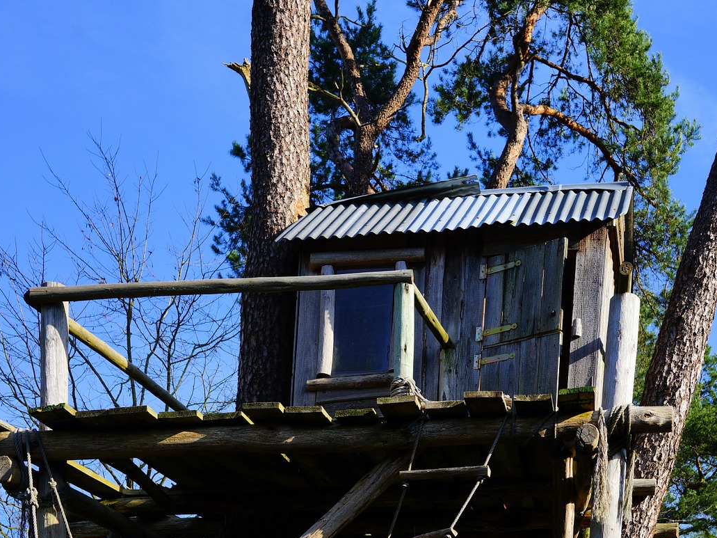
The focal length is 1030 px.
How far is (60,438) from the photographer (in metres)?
7.52

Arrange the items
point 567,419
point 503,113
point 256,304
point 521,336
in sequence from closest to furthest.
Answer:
1. point 567,419
2. point 521,336
3. point 256,304
4. point 503,113

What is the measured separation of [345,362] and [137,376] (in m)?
1.79

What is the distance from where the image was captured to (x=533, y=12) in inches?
629

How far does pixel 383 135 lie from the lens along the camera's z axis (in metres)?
17.8

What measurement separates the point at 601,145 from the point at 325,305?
837 cm

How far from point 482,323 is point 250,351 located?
8.20 ft

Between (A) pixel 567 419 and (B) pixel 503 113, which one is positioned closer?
(A) pixel 567 419

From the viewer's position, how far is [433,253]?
9014 millimetres

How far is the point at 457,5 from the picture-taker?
16.9 metres

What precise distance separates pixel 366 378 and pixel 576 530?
225cm

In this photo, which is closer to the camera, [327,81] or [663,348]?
[663,348]

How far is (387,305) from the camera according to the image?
29.0 ft

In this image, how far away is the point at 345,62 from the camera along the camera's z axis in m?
16.6

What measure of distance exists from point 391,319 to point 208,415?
202 cm

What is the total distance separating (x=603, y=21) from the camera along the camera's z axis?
15.2 metres

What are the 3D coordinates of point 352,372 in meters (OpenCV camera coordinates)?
(-0.05, 0.88, 8.76)

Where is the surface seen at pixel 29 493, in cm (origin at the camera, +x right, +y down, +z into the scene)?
(-235, 160, 733)

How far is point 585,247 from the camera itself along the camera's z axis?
873cm

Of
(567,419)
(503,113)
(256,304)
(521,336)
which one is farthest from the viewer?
(503,113)

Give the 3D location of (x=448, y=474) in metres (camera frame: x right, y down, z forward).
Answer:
(0.59, 1.35, 6.76)

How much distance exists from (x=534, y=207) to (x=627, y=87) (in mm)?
7658

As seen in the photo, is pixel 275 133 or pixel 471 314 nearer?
pixel 471 314
